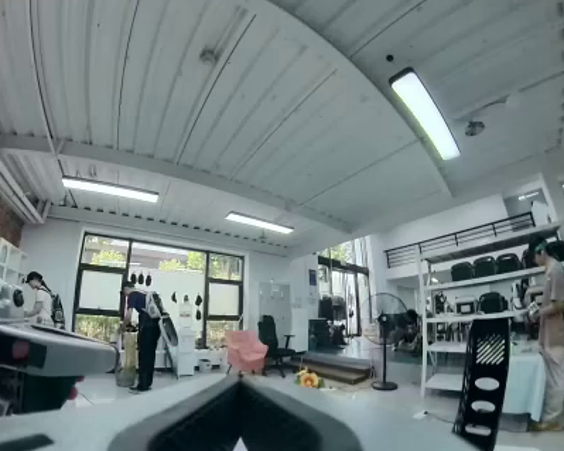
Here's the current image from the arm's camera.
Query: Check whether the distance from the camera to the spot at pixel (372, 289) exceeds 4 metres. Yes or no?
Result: Yes.
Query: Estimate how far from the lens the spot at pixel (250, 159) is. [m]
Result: 2.52 metres.
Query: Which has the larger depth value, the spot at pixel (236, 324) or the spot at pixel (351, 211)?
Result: The spot at pixel (236, 324).
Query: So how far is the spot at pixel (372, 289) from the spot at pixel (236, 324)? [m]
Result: 4.24 metres.
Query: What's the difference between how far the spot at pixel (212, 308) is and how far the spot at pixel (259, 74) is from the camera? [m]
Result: 2.60 metres.
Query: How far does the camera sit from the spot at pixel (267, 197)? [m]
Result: 3.20 metres.
